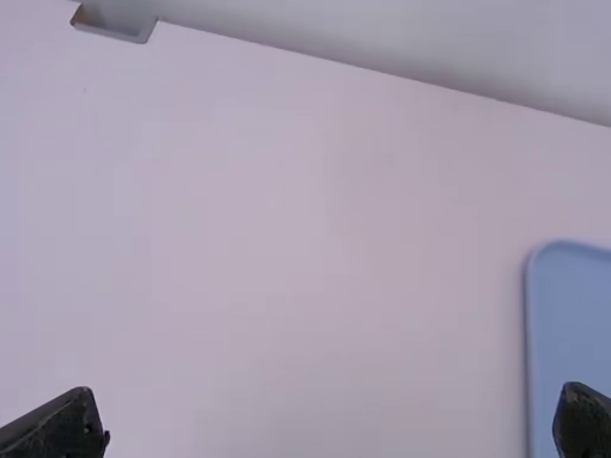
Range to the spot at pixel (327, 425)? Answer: 27.5 cm
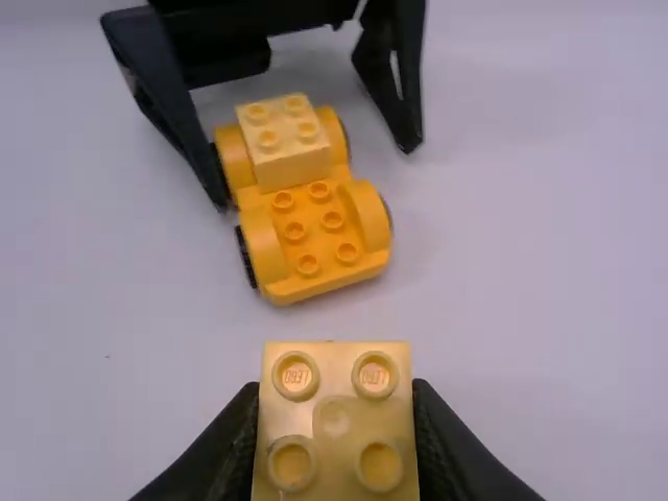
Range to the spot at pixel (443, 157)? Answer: 21.5 cm
